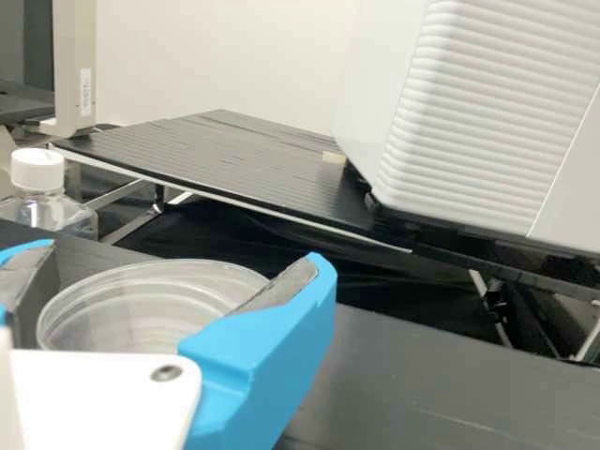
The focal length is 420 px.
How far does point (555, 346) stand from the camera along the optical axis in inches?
19.32

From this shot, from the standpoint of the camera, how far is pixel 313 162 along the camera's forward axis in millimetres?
692

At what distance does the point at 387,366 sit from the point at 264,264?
0.48 metres

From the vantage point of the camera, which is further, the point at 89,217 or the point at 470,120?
the point at 89,217

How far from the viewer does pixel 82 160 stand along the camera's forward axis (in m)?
0.47

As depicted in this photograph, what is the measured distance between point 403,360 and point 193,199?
74.5 cm

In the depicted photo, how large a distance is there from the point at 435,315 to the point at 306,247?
261 millimetres

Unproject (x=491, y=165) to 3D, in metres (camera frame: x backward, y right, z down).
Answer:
(-0.349, 0.158, -0.048)

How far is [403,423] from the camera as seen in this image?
201 millimetres

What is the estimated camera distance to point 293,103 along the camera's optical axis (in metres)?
1.08

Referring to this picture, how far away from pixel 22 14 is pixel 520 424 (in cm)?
129.5

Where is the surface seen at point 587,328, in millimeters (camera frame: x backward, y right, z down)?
(-441, 299, 109)

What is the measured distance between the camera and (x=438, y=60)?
12.69 inches

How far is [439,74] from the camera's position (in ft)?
1.07

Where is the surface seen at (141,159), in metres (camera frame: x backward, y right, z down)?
(-0.485, -0.182, -0.074)

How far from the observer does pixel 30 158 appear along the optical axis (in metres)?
0.38

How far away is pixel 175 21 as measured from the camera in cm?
105.9

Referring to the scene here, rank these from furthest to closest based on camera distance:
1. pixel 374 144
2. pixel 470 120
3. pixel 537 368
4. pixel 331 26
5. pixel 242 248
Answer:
1. pixel 331 26
2. pixel 242 248
3. pixel 374 144
4. pixel 470 120
5. pixel 537 368

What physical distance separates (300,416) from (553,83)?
0.30 meters

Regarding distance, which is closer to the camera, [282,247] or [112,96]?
[282,247]

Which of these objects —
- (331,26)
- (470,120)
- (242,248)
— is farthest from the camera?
(331,26)

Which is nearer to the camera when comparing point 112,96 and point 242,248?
point 242,248

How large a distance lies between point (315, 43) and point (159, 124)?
1.656 ft
